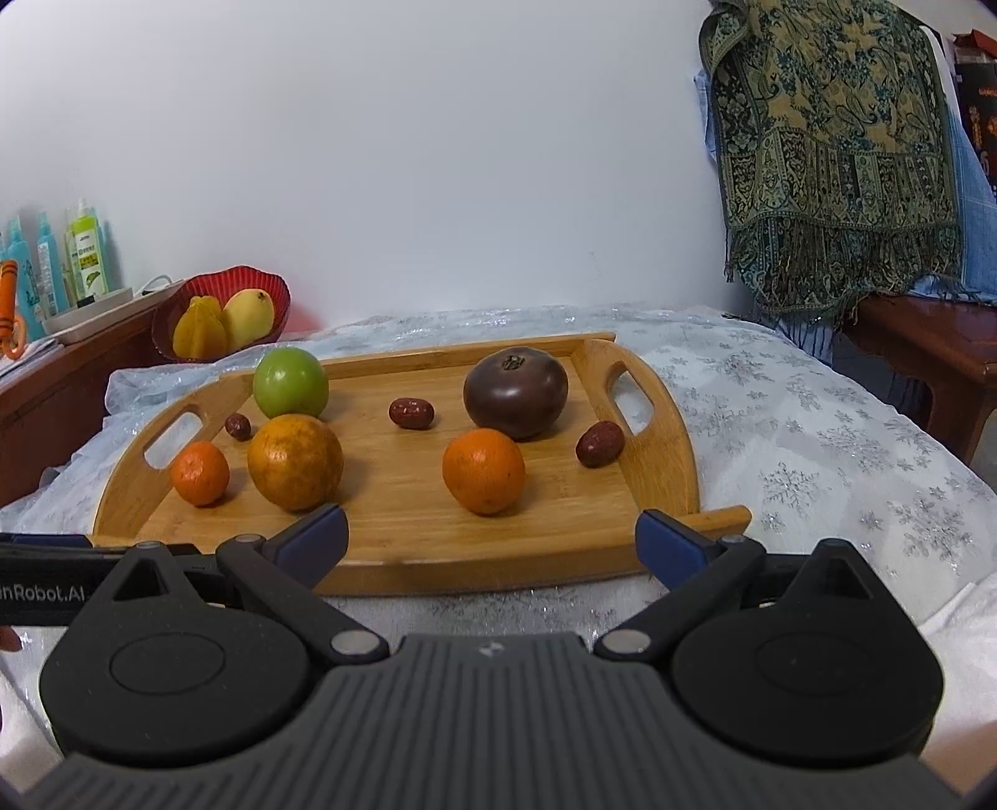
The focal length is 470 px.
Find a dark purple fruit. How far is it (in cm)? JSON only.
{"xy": [517, 389], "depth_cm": 27.5}
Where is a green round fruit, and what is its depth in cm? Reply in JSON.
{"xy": [288, 381], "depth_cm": 30.8}
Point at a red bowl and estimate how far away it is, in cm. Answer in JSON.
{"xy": [223, 285], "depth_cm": 65.8}
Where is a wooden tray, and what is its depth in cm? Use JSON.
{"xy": [455, 558], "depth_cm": 18.2}
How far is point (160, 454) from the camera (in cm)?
29.9
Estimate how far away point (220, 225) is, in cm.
66.7
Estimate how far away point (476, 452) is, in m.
0.218
